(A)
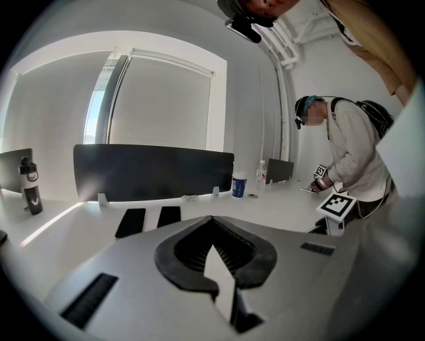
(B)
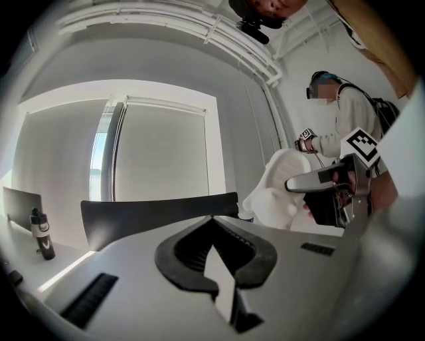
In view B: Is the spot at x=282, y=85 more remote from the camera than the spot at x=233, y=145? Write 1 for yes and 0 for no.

1

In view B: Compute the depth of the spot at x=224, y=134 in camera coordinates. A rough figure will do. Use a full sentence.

By my estimate, the spot at x=224, y=134 is 72 centimeters from the camera.

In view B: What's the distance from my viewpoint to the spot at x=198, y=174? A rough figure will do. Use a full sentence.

The spot at x=198, y=174 lies at roughly 80 centimeters from the camera.

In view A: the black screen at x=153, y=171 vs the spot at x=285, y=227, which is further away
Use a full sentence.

Seen from the camera, of the black screen at x=153, y=171 and the spot at x=285, y=227 the further one is the black screen at x=153, y=171.

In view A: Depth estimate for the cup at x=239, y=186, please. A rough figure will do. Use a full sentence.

Measured from the camera, the cup at x=239, y=186 is 53 centimeters away.

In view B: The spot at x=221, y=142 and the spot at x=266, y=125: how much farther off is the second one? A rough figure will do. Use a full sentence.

Seen from the camera, the spot at x=266, y=125 lies further off than the spot at x=221, y=142 by about 49 centimeters.

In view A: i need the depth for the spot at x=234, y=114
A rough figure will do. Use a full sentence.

The camera sees the spot at x=234, y=114 at a depth of 71 centimeters.

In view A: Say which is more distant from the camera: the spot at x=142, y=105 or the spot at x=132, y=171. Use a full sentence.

For the spot at x=142, y=105 versus the spot at x=132, y=171, the deeper object is the spot at x=142, y=105.

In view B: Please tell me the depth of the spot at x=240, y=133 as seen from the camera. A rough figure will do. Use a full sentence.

The distance from the camera to the spot at x=240, y=133 is 86 centimeters.

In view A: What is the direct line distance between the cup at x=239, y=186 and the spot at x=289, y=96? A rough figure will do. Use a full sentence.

In the real scene, the cup at x=239, y=186 and the spot at x=289, y=96 are separated by 193 centimeters, point to point.

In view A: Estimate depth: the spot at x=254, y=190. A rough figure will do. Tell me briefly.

The spot at x=254, y=190 is at a depth of 72 centimeters.

